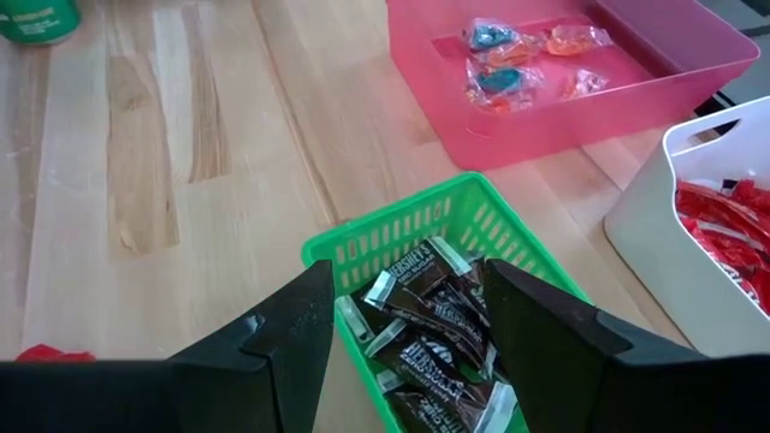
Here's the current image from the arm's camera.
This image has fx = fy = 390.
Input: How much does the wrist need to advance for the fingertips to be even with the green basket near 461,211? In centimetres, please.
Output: Something like 13.0 centimetres.
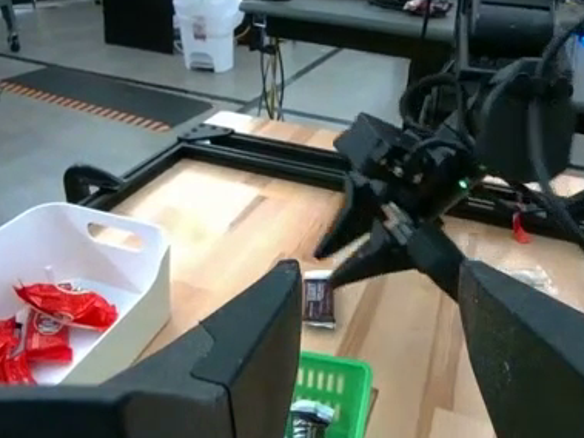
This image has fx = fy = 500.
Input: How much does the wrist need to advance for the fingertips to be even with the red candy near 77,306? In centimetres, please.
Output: Something like 25.4 centimetres.
